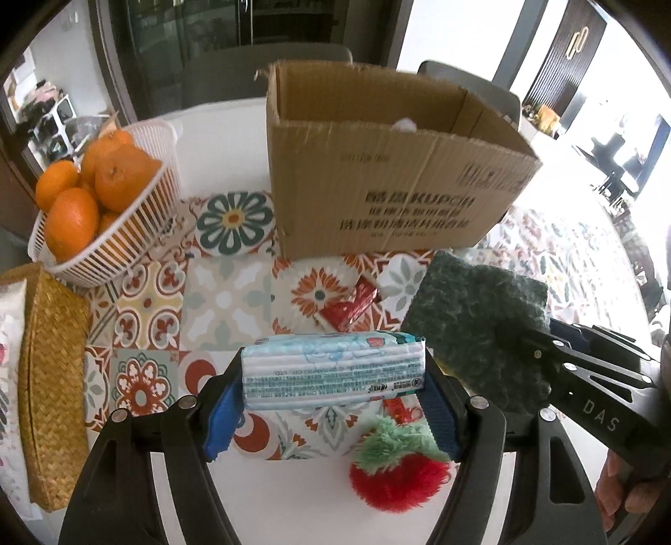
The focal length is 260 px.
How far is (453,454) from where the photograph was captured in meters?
0.062

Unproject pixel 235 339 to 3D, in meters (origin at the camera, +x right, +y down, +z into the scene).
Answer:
(-0.089, 0.050, 0.221)

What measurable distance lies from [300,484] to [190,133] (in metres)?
0.527

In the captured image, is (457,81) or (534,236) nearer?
(534,236)

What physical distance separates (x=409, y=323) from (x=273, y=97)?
0.186 meters

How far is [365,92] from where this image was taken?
0.220 metres

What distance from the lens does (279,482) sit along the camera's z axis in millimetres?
171

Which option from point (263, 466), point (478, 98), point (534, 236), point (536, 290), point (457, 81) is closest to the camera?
point (536, 290)

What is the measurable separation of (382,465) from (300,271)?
189mm

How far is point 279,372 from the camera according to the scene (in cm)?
8.6

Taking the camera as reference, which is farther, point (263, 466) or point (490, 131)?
point (490, 131)

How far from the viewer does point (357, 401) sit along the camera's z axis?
0.296 ft

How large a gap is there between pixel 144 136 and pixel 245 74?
0.847 ft

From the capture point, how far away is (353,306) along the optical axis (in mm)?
224

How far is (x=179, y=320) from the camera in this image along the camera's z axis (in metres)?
0.222

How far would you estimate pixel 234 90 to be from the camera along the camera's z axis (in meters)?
0.396

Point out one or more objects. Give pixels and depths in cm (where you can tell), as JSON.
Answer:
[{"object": "open cardboard box", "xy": [390, 184], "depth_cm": 17.2}, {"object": "red snack packet", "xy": [352, 306], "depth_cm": 22.4}, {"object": "pale blue tissue pack", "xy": [335, 373], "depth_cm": 8.9}, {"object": "woven mat", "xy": [50, 377]}]

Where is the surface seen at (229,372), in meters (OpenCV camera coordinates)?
(-0.040, 0.034, 0.090)
